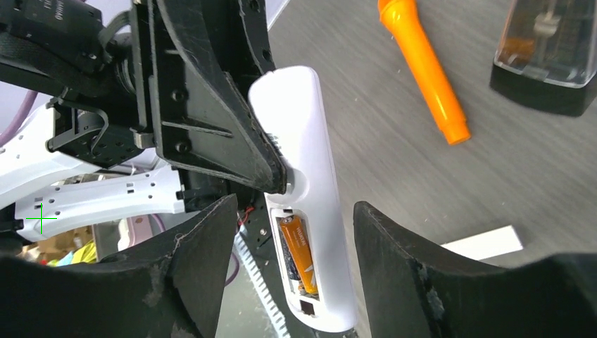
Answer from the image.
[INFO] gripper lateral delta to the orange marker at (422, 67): 155 mm to the right
